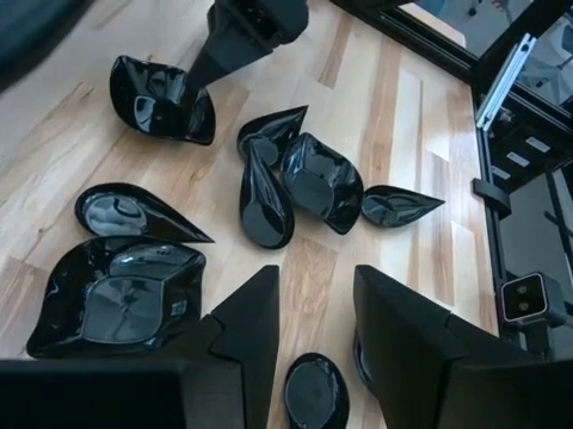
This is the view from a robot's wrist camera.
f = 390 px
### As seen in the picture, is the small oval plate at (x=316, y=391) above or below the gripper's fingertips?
below

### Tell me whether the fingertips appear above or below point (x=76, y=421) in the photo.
above

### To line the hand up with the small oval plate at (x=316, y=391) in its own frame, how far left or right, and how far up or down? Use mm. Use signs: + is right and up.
12, -148

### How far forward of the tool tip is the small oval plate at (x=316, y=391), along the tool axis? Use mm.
113

